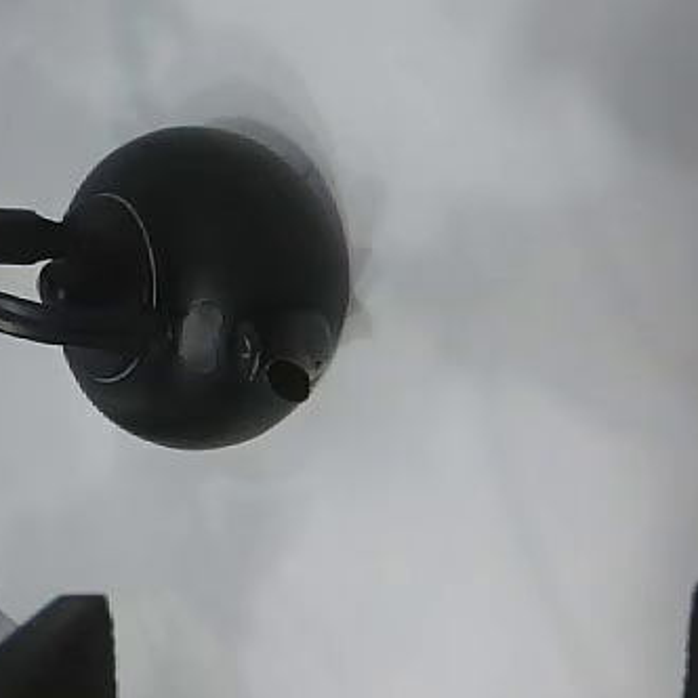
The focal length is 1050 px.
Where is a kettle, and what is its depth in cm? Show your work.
Location: (192, 284)
Edges: (94, 166), (191, 448)
Apparent size = sqrt((191 - 94)^2 + (448 - 166)^2) = 298 px
Physical size ≈ 11.9 cm
Distance = focal length * physical size / apparent size = 1050 * 11.9 / 298 = 41.9 cm
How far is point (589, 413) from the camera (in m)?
0.351
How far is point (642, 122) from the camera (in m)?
0.340
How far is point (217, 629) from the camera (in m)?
0.471
